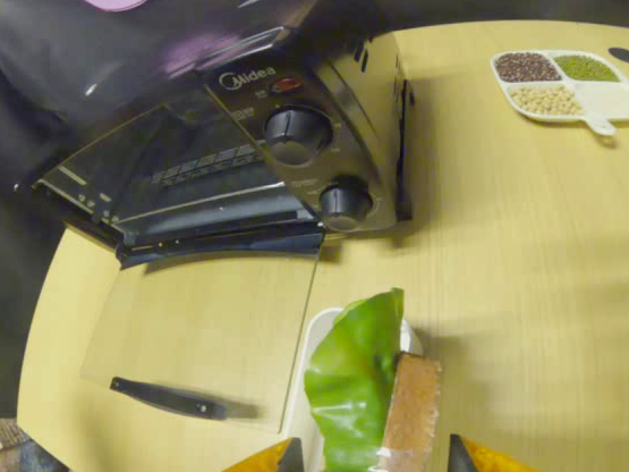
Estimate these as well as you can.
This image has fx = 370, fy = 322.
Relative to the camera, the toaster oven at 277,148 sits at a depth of 19.5 cm.
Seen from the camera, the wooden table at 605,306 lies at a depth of 20.5 cm.
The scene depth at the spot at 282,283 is 33.1 cm.
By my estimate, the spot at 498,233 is 27.1 cm from the camera.
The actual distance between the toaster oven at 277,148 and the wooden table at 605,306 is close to 25.5 cm.
